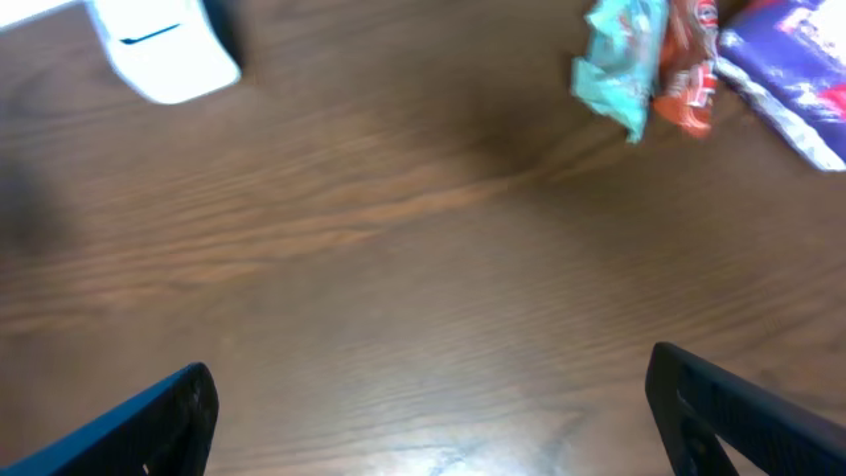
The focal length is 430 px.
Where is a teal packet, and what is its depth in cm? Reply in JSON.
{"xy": [615, 72], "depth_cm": 31.7}
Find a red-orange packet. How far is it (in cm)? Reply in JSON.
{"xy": [682, 103], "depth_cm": 31.3}
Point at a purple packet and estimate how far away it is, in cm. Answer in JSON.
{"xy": [783, 41], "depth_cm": 28.3}
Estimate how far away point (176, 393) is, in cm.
7.9
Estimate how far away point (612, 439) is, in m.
0.31
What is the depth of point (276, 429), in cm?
35.0
